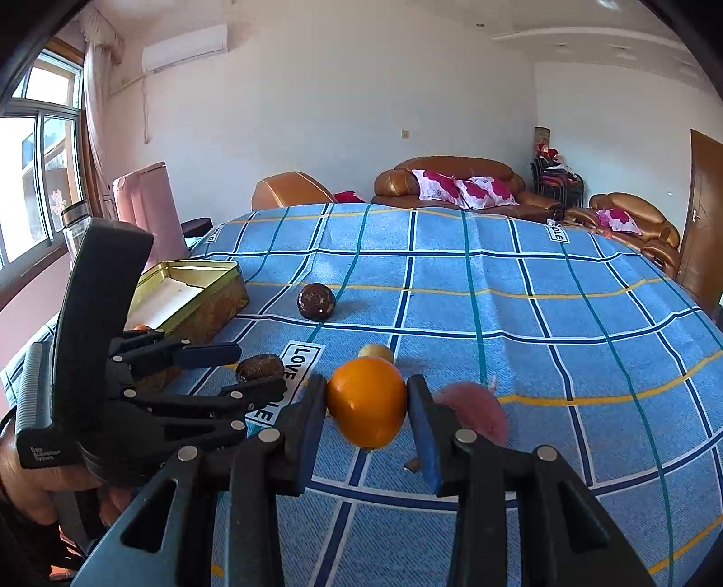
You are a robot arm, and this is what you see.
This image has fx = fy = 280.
Distance, the pink jug at column 149, row 208 to the purple fruit at column 475, row 411 (cm)?
56.2
Range to the pink jug at column 149, row 208 (cm)?
36.7
Which of the cloth at column 497, row 294 or the purple fruit at column 475, row 411 is the shorter distance from the camera?
purple fruit
